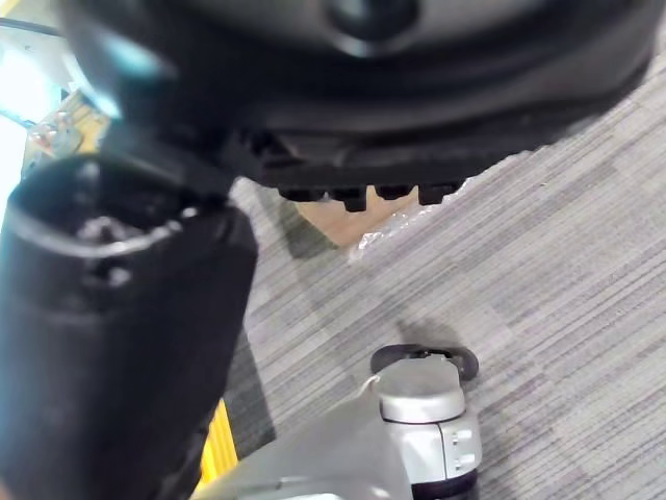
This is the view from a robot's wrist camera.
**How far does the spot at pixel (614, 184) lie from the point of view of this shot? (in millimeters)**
About 566 mm.

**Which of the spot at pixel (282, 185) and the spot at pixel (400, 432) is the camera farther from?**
The spot at pixel (400, 432).

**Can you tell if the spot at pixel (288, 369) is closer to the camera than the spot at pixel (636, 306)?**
Nope.

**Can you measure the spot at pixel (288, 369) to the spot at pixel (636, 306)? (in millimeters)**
About 634 mm.

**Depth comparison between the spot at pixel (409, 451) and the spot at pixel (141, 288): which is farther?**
The spot at pixel (409, 451).

